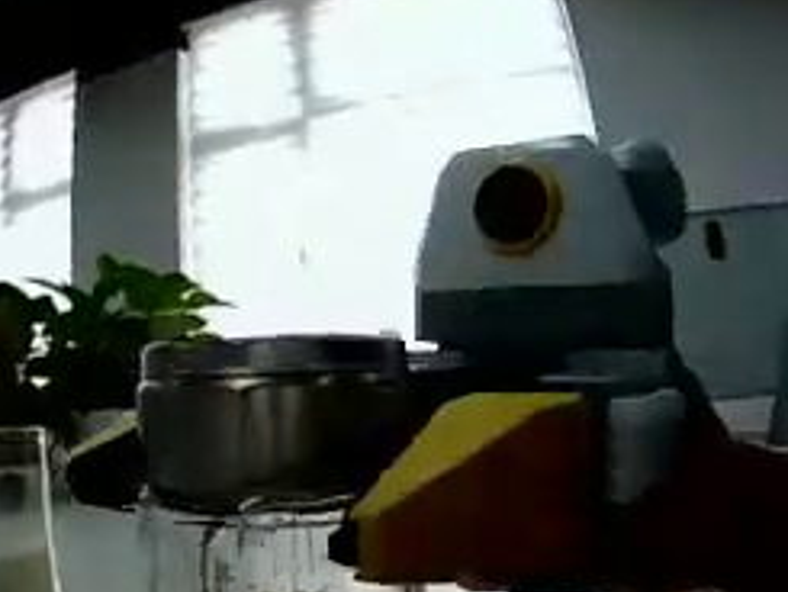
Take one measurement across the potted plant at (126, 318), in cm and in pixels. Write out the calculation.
True span ≈ 28.6 cm
Edges: (31, 373), (190, 282)
Span in pixels = sqrt((190 - 31)^2 + (373 - 282)^2) = 183 px
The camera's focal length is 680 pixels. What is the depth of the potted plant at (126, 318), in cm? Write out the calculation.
Depth = focal length * true span / span in pixels = 680 * 28.6 / 183 = 106.3 cm
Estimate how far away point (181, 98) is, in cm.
290.8
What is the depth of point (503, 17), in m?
2.369
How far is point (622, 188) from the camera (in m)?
0.170
